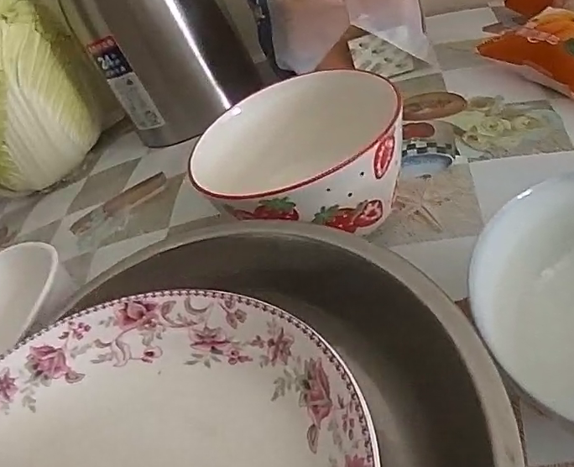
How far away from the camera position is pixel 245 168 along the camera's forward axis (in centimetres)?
30.4

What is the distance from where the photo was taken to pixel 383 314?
0.167 meters

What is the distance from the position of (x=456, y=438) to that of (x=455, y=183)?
185 mm

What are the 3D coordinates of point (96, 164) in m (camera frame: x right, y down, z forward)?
(-0.191, -0.078, 0.497)

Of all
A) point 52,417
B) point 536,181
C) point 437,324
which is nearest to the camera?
point 437,324

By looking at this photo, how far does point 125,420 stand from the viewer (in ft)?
0.582

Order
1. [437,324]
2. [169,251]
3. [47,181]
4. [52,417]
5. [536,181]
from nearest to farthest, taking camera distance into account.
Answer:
[437,324] → [52,417] → [169,251] → [536,181] → [47,181]

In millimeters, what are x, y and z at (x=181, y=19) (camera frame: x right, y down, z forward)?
(-86, -180, 396)

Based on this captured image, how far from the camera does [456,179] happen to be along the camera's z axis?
0.937ft

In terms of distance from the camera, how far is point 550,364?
0.170m

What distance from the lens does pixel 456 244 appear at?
0.821ft

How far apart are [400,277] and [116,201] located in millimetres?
309

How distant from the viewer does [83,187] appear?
1.534 ft

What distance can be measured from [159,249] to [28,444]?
0.102 m

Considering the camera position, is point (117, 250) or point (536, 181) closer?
point (536, 181)

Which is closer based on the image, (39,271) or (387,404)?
(387,404)

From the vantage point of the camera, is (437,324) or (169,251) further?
(169,251)

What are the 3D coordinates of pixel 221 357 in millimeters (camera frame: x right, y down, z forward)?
(-24, 44, 182)

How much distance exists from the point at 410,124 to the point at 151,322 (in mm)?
226

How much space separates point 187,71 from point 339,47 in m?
0.129

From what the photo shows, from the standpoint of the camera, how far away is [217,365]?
181 mm

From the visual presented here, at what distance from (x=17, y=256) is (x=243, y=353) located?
0.666 feet

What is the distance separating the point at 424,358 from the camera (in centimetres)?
14.8
